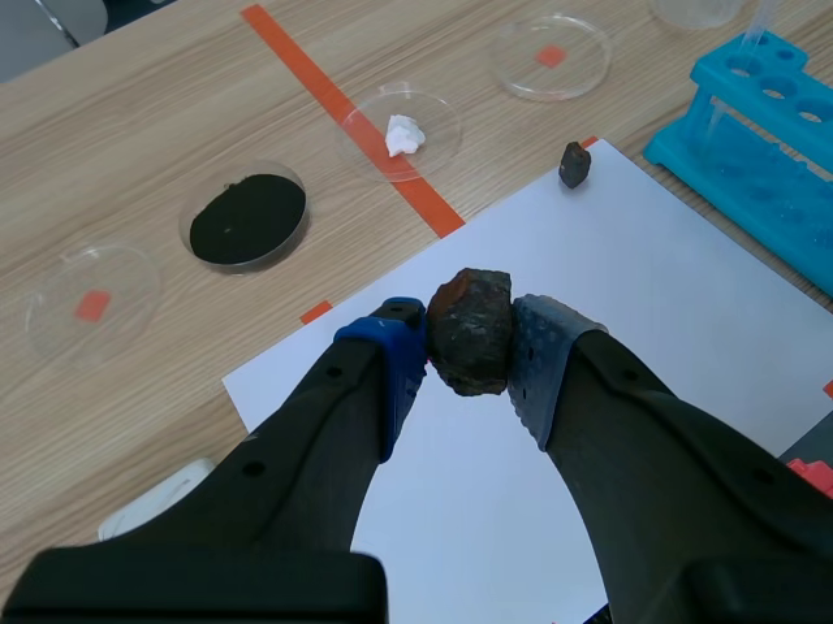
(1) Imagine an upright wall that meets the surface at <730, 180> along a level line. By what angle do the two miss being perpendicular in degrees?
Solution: Roughly 6 degrees.
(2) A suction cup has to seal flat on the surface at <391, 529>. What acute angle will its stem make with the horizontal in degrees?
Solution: Roughly 90 degrees.
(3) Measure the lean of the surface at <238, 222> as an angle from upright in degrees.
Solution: Roughly 87 degrees.
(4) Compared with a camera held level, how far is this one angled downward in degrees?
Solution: Roughly 61 degrees.
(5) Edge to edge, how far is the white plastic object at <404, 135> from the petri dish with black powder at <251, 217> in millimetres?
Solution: Roughly 63 millimeters.
